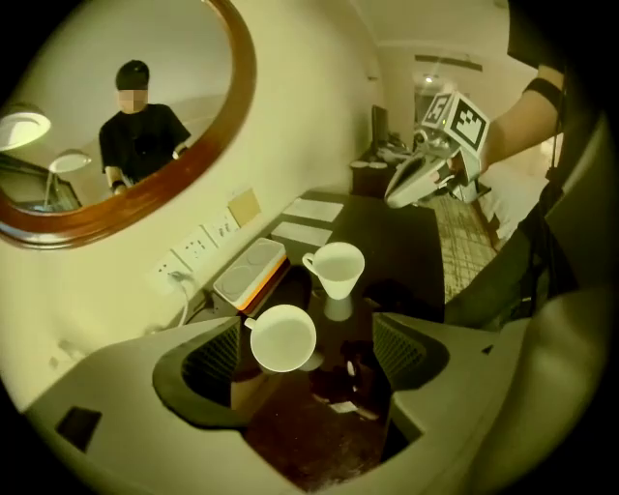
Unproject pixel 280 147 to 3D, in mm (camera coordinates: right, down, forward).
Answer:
(-96, -372, 489)

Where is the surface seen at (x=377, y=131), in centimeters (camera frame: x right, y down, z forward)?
(59.9, -95.3, 97.0)

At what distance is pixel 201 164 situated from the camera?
277 mm

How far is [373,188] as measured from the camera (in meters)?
1.125

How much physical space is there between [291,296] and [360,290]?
14.8 cm

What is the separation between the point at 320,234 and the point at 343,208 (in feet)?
0.539

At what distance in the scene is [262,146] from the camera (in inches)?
16.73

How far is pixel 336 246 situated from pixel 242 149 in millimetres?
396

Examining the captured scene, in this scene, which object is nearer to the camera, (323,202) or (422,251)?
(422,251)

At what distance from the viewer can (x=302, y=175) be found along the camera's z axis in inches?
25.30

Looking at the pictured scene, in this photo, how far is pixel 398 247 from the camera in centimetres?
35.2

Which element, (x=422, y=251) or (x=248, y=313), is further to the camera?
(x=422, y=251)

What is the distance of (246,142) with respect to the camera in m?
0.374

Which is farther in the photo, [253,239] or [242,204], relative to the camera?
[253,239]

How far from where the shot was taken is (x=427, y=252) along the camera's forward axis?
31.7cm

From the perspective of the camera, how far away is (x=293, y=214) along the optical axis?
550mm

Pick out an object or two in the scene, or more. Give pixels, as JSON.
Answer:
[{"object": "small white ceramic cup", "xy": [282, 337]}]

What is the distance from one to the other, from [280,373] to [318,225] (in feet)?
1.320
